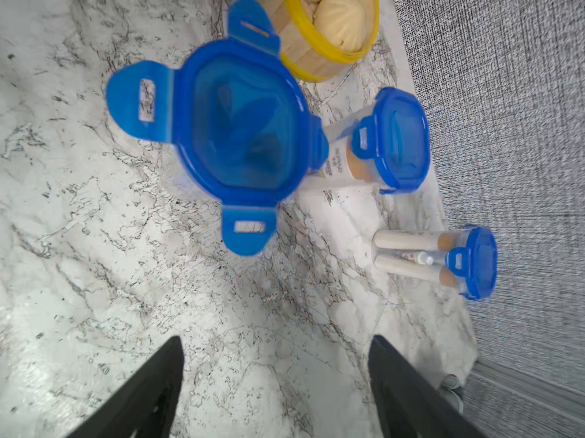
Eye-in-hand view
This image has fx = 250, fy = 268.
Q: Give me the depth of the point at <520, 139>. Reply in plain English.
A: The camera sees the point at <520, 139> at a depth of 45.2 cm.
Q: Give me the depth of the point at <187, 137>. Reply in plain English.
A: The camera sees the point at <187, 137> at a depth of 11.1 cm.
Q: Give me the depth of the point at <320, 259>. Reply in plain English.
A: The camera sees the point at <320, 259> at a depth of 36.5 cm.
